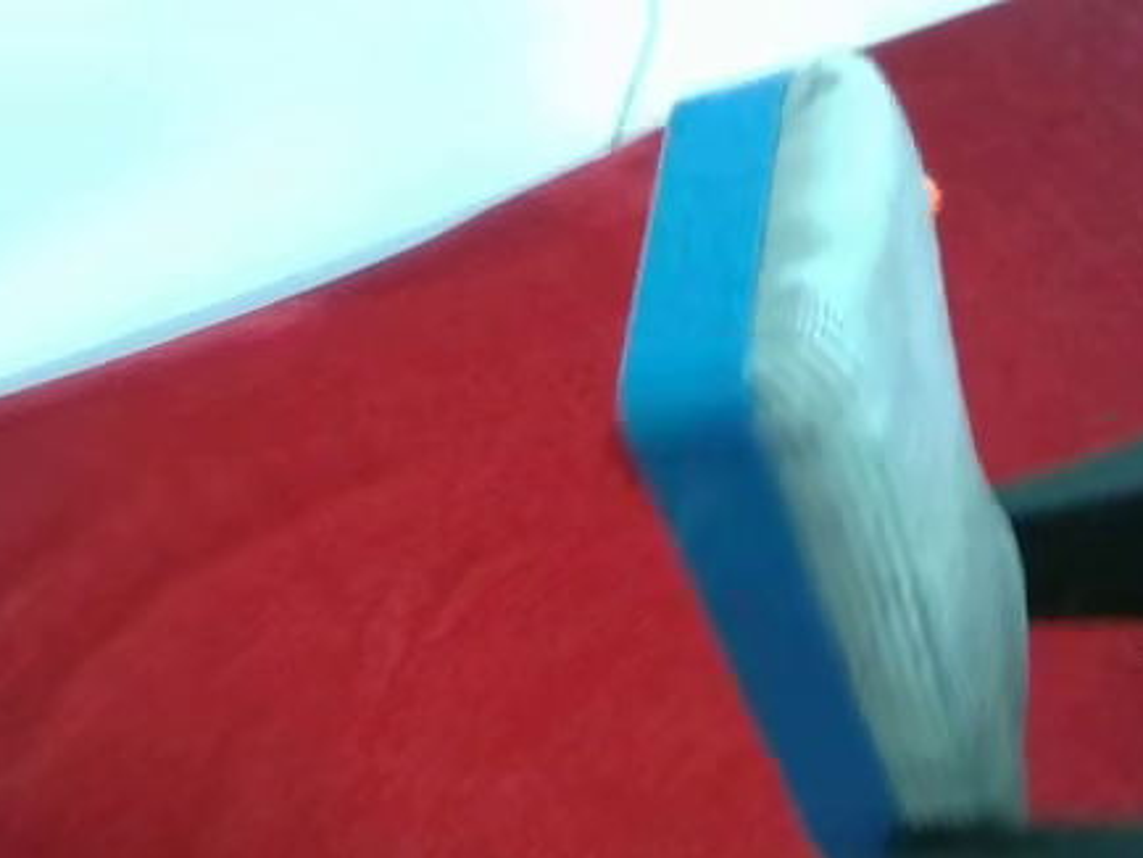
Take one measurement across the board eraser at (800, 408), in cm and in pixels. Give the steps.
Real size ≈ 9.9 cm
Edges: (722, 92), (904, 825)
Size in pixels = sqrt((904 - 722)^2 + (825 - 92)^2) = 755 px
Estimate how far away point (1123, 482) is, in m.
0.236
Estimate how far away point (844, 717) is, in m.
0.203
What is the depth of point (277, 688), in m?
0.471
